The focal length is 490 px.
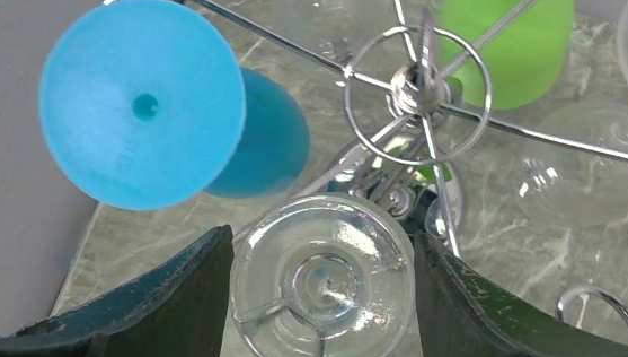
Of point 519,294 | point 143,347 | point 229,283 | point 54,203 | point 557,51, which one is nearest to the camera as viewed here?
point 143,347

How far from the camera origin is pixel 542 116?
49.5cm

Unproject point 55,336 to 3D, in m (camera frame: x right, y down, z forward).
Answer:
(-0.037, 0.023, 0.072)

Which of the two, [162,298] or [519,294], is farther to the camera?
[519,294]

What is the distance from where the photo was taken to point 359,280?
0.148 meters

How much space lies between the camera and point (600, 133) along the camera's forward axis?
48.3 centimetres

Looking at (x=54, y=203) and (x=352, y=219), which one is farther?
(x=54, y=203)

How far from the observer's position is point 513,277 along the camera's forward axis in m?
0.472

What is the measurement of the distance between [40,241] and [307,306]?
451 mm

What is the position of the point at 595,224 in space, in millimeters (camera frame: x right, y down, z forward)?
(285, 46, 471)

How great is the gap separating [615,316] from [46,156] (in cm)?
56.9

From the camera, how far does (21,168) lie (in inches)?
17.74

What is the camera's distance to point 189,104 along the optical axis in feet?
0.578

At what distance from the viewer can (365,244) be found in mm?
149

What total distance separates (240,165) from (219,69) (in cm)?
9.1

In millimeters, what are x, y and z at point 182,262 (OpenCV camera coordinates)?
(-30, 19, 113)

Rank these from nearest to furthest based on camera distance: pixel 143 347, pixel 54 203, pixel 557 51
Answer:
pixel 143 347 < pixel 557 51 < pixel 54 203

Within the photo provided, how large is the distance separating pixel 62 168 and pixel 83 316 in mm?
111

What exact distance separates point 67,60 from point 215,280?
10.8cm

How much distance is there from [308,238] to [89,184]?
0.085 m

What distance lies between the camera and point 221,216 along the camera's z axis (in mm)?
518

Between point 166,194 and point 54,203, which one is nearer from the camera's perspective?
point 166,194

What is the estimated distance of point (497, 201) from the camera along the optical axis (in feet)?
1.596
